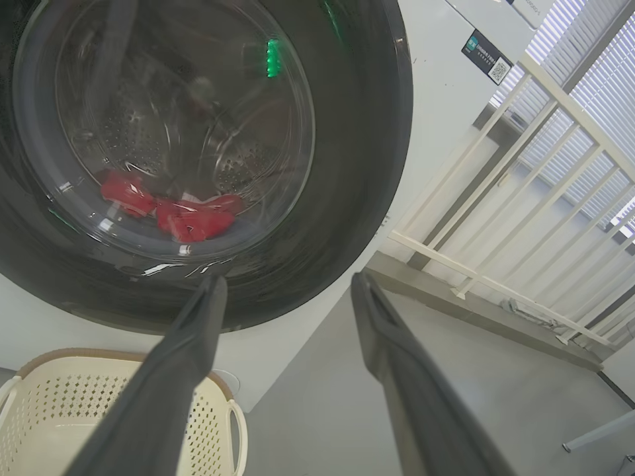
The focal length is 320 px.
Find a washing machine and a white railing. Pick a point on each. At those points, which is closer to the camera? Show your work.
Washing machine: pixel (130, 147), depth ≈ 40.9 cm
White railing: pixel (568, 288), depth ≈ 184.4 cm
Comparison: 40.9 < 184.4
Answer: washing machine
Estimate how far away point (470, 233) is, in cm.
163.0
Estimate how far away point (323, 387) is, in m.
0.774
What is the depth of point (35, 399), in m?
0.407
